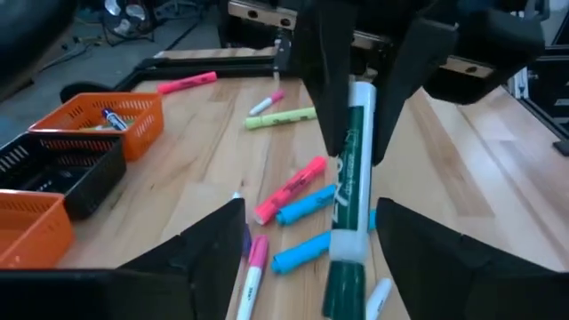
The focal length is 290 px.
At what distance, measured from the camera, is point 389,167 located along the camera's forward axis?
1.211 ft

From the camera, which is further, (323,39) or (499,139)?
(499,139)

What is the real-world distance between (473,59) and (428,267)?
15.6cm

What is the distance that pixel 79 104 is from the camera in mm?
465

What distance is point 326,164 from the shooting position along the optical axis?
14.75 inches

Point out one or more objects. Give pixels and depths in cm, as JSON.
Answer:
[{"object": "dark green cap", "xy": [342, 289], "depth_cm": 11.5}]

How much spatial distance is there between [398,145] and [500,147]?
135 mm

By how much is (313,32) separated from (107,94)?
0.44 meters

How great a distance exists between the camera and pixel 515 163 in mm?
360

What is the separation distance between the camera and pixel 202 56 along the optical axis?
720mm

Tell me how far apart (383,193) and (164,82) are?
526 mm

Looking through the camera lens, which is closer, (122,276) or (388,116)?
(122,276)

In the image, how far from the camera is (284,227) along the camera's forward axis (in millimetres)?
307

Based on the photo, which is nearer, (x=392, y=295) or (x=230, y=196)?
(x=392, y=295)

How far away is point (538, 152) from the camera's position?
1.220 feet

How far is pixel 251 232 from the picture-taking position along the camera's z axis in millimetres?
305

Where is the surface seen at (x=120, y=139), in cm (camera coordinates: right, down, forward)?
(-21.0, -3.0, 36.3)

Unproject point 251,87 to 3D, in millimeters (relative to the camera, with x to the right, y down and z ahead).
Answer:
(-71, -151, 578)
